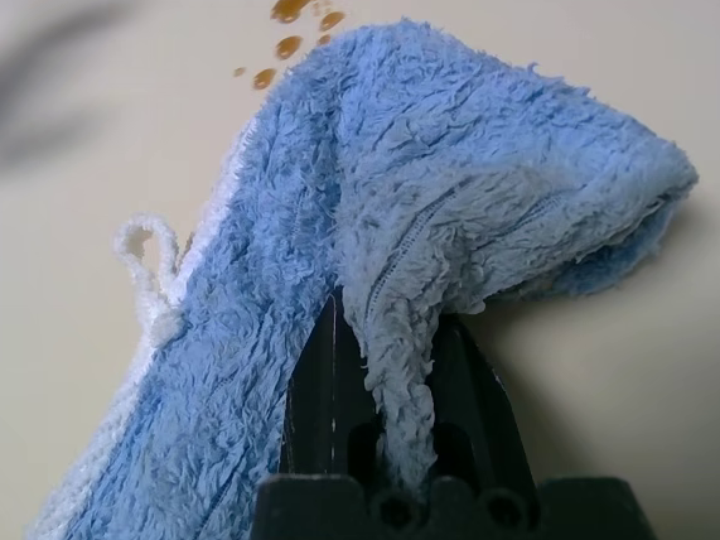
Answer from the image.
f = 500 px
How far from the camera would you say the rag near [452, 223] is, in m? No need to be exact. 0.10 metres.
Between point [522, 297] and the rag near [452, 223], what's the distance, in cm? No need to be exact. 4 centimetres.
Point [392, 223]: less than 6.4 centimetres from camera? No.
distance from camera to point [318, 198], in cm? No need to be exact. 11 centimetres.
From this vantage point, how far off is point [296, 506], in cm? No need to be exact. 6 centimetres.
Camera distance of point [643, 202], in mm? 97 millimetres.
